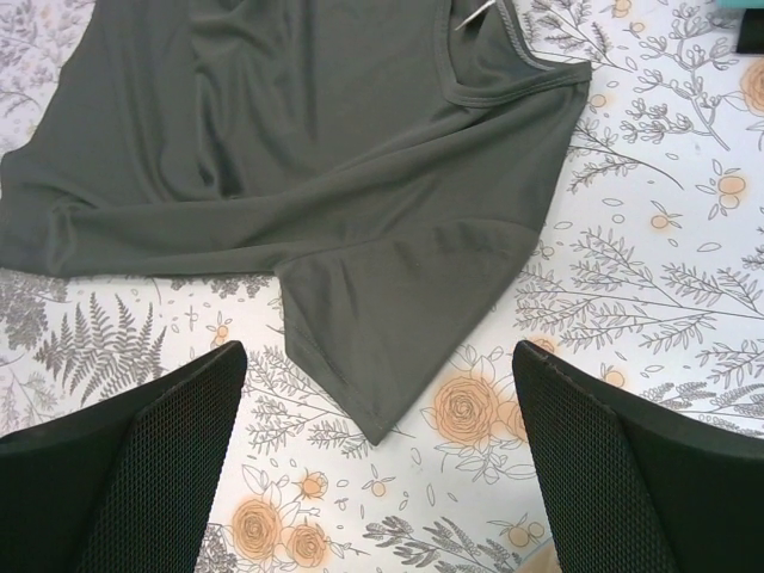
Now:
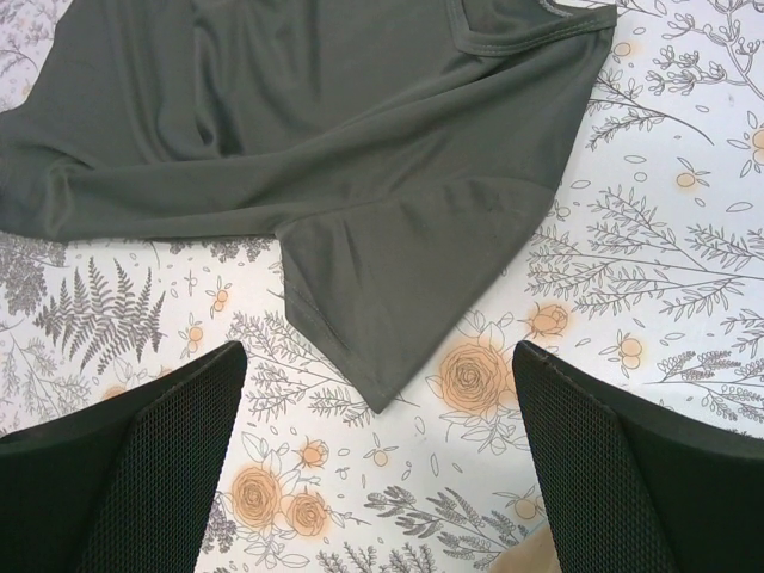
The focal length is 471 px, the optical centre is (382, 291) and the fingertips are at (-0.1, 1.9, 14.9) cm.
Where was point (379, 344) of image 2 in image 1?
[375, 377]
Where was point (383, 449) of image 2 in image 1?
[381, 480]
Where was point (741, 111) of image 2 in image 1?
[707, 159]
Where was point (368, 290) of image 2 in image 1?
[364, 326]
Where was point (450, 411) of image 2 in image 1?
[445, 442]
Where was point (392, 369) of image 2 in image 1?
[388, 401]
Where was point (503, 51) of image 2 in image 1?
[488, 103]
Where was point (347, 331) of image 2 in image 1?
[345, 365]
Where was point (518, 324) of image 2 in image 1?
[508, 357]
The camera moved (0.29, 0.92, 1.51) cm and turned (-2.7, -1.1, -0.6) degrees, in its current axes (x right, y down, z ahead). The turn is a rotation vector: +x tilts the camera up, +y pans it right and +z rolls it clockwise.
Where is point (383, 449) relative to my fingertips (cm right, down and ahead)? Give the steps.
Match in image 1: (381, 480)
Lens distortion: small
Without the rotation = (381, 480) rotated by (2.7, 1.1, 0.6) degrees = (388, 455)
Parallax in y = 455 − 449 = 6 px, too small to triangulate
Estimated depth ≈ 29.3 cm
Right of the camera = (x − centre x) × depth ÷ focal length = (383 − 382) × 29.3 ÷ 471 = 0.1 cm
Down from the camera = (y − centre y) × depth ÷ focal length = (449 − 291) × 29.3 ÷ 471 = 9.8 cm
Offset = (right, down, depth) − fingertips = (0.1, 9.8, 29.3) − (-0.1, 1.9, 14.9) = (0.2, 7.9, 14.4) cm
Is that point where the fingertips would close? no
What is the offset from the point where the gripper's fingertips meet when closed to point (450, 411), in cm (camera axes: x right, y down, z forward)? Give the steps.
Match in image 1: (445, 442)
Lens distortion: small
Without the rotation = (445, 442) rotated by (2.7, 1.1, 0.6) degrees = (452, 419)
Parallax in y = 419 − 411 = 8 px, too small to triangulate
Estimated depth ≈ 28.2 cm
Right of the camera = (x − centre x) × depth ÷ focal length = (450 − 382) × 28.2 ÷ 471 = 4.1 cm
Down from the camera = (y − centre y) × depth ÷ focal length = (411 − 291) × 28.2 ÷ 471 = 7.2 cm
Offset = (right, down, depth) − fingertips = (4.1, 7.2, 28.2) − (-0.1, 1.9, 14.9) = (4.2, 5.3, 13.3) cm
Is that point where the fingertips would close? no
